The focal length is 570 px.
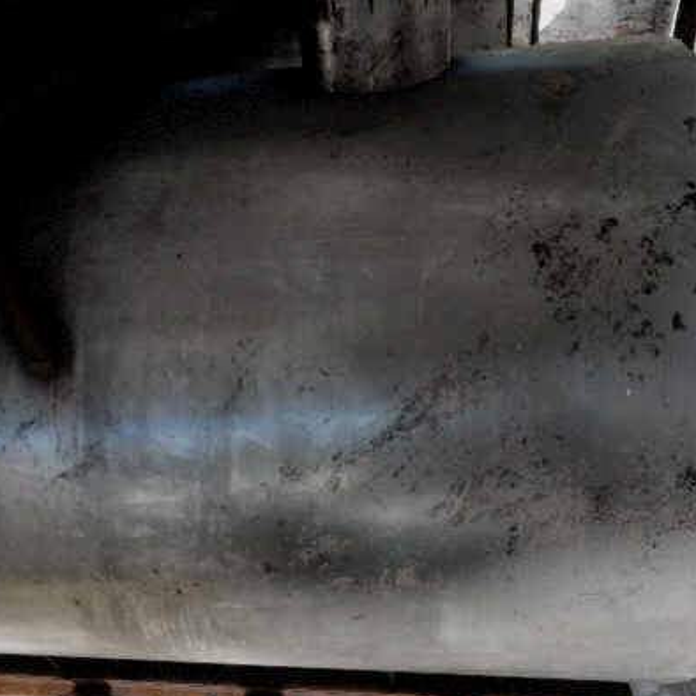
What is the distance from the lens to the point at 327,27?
7.87 feet

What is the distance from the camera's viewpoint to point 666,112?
2144 mm

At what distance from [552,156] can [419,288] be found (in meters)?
0.73

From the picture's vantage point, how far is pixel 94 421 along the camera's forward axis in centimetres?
220

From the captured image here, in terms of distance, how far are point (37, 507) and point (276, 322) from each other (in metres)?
1.26

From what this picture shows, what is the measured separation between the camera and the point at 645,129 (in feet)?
6.93

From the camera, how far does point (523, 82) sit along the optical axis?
7.83 ft

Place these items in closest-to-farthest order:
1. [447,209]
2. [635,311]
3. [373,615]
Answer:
[635,311], [447,209], [373,615]

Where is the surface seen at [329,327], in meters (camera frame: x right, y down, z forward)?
(-0.07, -0.07, 2.07)

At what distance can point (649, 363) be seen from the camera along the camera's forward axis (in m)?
1.90

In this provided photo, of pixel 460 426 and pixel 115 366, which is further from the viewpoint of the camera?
pixel 115 366

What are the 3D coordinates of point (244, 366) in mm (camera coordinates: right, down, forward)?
(-384, 70, 2111)

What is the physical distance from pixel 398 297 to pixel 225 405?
0.76m

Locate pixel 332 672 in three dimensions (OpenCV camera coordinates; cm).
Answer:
(-10, 216, 375)

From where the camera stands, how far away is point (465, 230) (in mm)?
2061

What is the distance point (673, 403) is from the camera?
6.19 feet

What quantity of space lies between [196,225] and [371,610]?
1.72 meters

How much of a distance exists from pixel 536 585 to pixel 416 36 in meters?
2.28

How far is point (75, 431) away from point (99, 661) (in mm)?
2678

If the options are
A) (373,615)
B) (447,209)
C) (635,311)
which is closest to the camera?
(635,311)

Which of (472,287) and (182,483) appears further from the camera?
(182,483)

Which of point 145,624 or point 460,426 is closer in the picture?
point 460,426

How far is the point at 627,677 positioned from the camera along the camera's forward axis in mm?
2636
